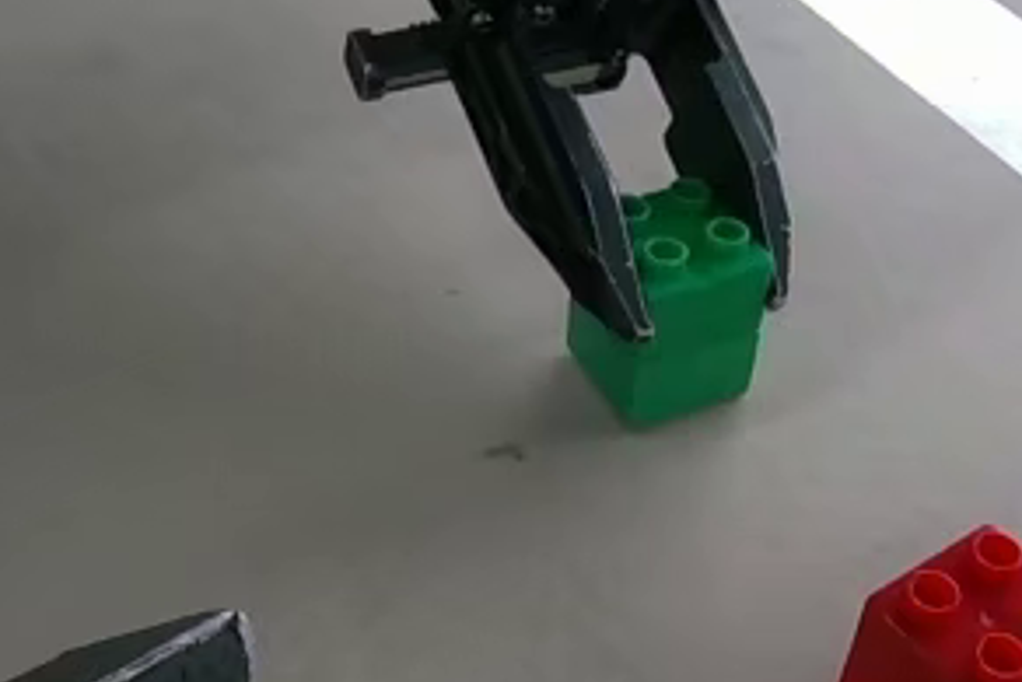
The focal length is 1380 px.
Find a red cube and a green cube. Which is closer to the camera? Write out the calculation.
Red cube: at (978, 655), depth ≈ 21.0 cm
Green cube: at (708, 271), depth ≈ 27.6 cm
Comparison: 21.0 < 27.6
Closer: red cube
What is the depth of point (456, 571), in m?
0.265
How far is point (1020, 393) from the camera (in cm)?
30.5
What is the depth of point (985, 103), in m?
0.386
